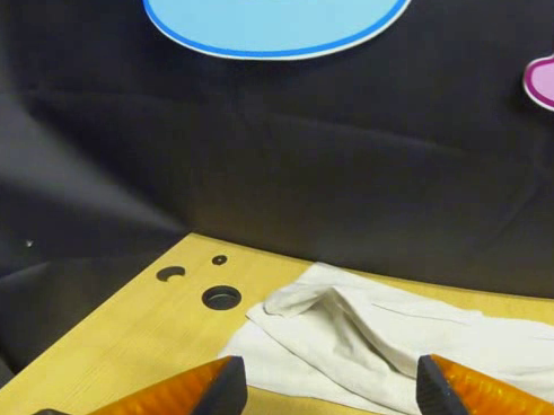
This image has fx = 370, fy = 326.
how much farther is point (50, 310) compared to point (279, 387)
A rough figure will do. 250 mm, approximately.
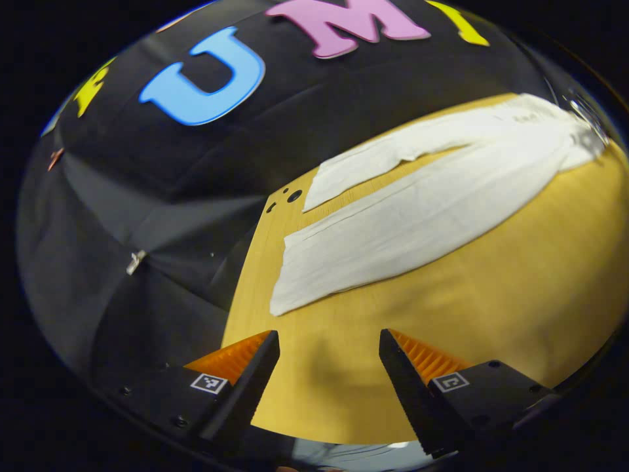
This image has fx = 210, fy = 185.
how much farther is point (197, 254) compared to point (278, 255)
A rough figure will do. 259 mm, approximately.
